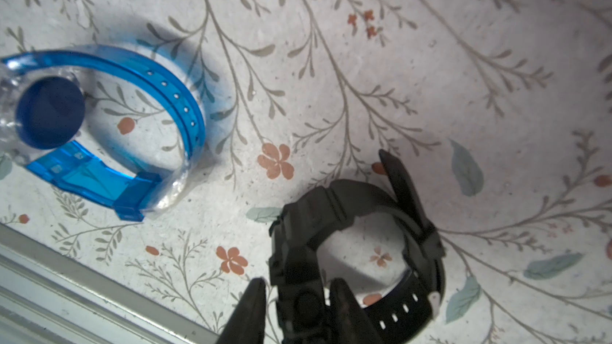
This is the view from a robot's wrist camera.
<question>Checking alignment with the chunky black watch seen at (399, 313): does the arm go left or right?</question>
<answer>Right.</answer>
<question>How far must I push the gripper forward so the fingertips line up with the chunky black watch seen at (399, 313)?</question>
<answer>0.9 centimetres.</answer>
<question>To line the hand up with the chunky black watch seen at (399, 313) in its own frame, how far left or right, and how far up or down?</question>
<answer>4.7 centimetres right / 2.5 centimetres down.</answer>
